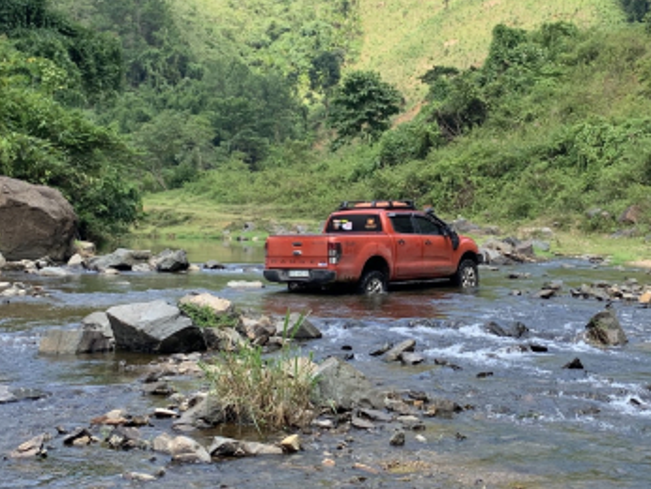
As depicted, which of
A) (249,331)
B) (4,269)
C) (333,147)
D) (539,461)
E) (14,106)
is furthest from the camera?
(333,147)

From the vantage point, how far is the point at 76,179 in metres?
27.8

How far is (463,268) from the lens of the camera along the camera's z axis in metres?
19.0

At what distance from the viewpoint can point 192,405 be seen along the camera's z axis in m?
8.18

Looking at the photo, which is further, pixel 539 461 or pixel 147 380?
pixel 147 380

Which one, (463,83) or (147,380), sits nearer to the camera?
(147,380)

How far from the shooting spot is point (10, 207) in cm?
2221

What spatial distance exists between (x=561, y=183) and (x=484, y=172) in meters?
6.56

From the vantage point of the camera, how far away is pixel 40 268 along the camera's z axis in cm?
2186

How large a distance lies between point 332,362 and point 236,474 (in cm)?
214

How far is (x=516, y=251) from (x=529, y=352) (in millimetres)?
15607

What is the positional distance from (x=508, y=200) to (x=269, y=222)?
45.4 feet

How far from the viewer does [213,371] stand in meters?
7.82

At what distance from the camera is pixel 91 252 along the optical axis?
85.4 ft

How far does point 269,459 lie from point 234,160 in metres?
67.3

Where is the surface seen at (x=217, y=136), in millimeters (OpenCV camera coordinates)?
(-9866, -10157, 79973)

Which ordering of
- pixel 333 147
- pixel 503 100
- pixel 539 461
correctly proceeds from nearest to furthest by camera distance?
pixel 539 461, pixel 503 100, pixel 333 147

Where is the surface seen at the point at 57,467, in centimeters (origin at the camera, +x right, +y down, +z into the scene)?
(-193, 161, 667)

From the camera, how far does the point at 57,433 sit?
7543 mm

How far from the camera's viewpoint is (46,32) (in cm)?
4019

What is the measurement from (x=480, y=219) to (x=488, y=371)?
3111 cm

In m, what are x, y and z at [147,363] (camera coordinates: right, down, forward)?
(-2.06, 1.38, 10.52)

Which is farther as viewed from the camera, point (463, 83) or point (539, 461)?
point (463, 83)
